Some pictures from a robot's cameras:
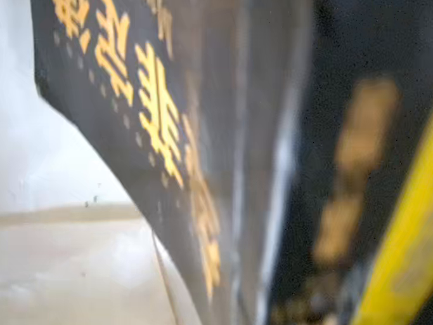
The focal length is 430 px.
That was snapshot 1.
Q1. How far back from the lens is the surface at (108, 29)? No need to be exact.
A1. About 12 cm

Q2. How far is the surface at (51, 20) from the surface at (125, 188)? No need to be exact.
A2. About 7 cm

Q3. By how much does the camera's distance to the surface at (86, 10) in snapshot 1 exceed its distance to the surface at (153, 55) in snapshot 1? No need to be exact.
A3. About 3 cm

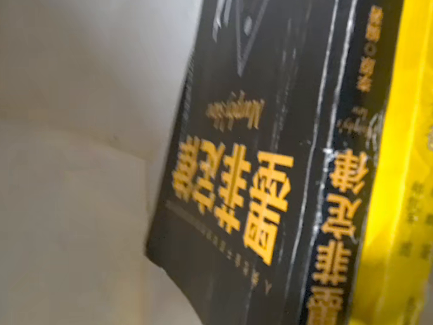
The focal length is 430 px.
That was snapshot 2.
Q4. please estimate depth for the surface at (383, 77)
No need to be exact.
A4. About 8 cm

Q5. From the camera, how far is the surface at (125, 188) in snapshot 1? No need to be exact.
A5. About 15 cm

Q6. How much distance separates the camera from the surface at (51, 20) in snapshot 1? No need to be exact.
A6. About 17 cm

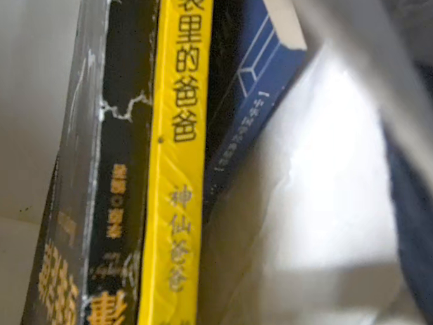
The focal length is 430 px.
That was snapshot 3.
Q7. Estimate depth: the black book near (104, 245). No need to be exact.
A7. About 11 cm

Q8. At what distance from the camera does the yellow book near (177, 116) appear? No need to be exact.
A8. About 11 cm

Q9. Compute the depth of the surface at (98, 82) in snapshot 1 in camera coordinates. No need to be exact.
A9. About 14 cm

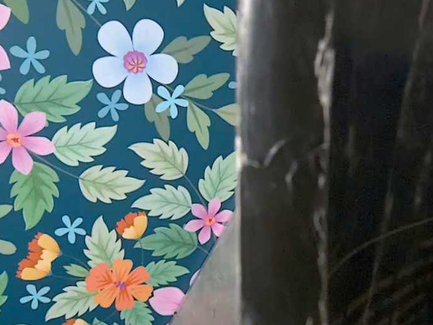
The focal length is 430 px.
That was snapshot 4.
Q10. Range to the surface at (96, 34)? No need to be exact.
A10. About 45 cm

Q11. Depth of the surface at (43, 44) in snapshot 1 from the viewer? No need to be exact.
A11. About 18 cm

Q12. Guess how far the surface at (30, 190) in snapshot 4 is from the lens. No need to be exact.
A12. About 50 cm

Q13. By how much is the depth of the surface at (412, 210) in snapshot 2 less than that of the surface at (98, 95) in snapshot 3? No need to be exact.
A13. 4 cm

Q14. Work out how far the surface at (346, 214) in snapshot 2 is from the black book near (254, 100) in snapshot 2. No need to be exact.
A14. About 5 cm

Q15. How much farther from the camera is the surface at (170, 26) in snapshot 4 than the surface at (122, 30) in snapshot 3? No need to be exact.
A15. 34 cm

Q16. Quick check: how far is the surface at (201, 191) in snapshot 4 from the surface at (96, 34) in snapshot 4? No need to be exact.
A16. About 20 cm

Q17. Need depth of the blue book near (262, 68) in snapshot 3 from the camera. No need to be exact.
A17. About 11 cm

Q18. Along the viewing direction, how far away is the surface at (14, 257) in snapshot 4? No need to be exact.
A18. About 52 cm

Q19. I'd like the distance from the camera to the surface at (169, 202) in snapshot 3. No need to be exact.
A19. About 11 cm

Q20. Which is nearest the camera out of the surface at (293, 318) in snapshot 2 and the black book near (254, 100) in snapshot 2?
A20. The surface at (293, 318) in snapshot 2

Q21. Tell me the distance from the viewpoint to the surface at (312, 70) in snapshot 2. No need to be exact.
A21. About 10 cm

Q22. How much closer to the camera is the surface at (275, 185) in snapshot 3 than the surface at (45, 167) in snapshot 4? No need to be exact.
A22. 36 cm

